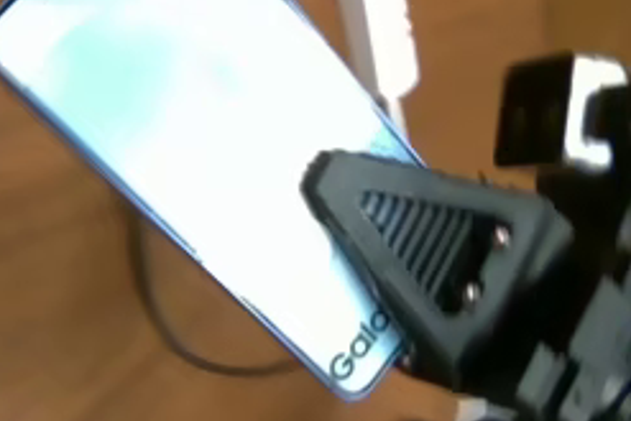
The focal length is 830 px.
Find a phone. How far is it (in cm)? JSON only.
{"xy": [154, 44], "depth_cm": 22.6}
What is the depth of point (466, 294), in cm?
26.6
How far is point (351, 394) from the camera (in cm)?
27.4
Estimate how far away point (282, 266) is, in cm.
25.5
